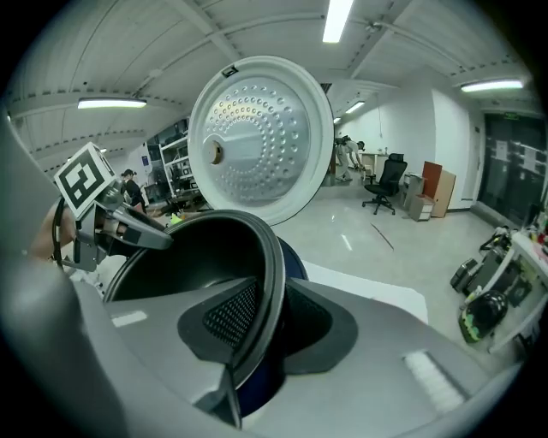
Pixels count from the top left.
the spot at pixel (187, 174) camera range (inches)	108.7
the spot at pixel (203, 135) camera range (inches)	7.7
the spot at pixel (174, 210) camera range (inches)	99.8
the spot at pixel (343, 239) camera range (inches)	63.9
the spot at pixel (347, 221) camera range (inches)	77.3
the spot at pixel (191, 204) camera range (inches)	91.0
